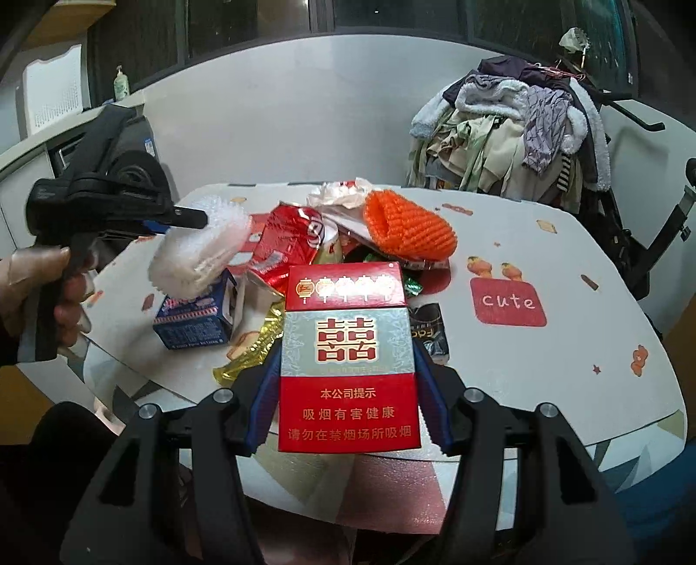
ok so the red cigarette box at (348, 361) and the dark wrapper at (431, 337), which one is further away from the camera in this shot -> The dark wrapper.
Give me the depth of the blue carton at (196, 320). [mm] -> 228 millimetres.
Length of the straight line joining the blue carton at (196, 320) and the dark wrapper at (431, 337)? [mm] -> 220 millimetres.
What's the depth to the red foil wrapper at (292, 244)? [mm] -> 289 millimetres.
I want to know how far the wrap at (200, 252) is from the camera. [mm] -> 213 millimetres.
